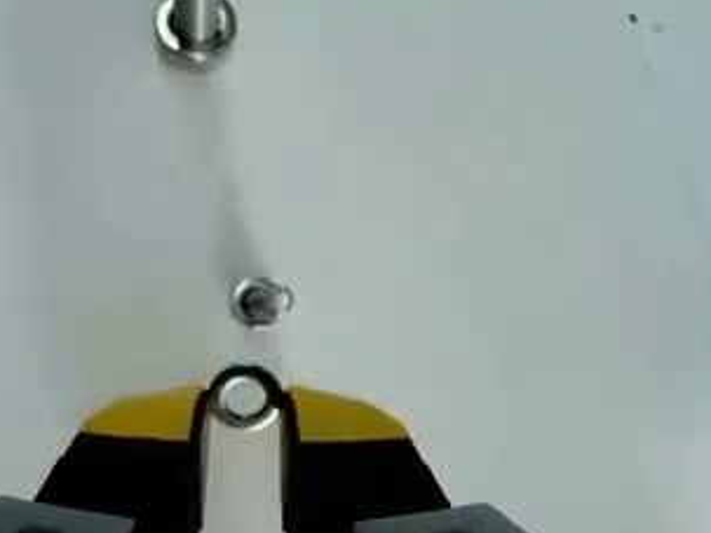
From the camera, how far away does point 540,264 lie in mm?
240

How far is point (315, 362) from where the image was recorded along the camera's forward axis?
7.88 inches

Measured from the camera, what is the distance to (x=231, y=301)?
192mm

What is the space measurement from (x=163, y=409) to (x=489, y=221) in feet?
0.593

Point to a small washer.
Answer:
(245, 400)

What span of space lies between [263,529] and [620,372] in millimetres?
201

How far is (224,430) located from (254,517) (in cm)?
4.2

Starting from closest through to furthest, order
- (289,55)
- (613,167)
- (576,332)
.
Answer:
(289,55)
(576,332)
(613,167)

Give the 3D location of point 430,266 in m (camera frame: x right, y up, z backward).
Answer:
(0.033, -0.001, -0.220)

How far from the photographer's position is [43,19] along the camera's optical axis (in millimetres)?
176

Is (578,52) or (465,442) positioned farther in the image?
(578,52)

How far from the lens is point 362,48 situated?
0.731 feet

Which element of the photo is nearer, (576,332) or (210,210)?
(210,210)

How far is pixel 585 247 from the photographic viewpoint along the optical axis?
0.251 meters

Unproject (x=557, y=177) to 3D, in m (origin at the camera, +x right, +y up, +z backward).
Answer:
(0.110, 0.042, -0.250)

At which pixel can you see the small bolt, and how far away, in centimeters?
[263, 299], 19.6 centimeters

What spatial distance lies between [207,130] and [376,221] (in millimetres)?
82

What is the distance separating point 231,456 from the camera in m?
0.186

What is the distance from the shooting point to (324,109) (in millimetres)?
213
